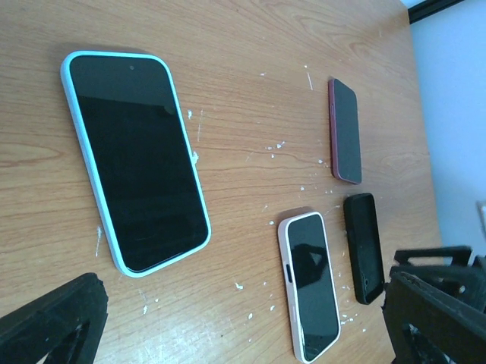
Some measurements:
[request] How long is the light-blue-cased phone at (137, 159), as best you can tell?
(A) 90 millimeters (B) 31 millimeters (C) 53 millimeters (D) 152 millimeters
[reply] (D) 152 millimeters
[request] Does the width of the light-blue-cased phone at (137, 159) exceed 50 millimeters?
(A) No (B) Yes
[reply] (B) Yes
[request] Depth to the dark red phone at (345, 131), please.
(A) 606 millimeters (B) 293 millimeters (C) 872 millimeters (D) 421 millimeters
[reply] (D) 421 millimeters
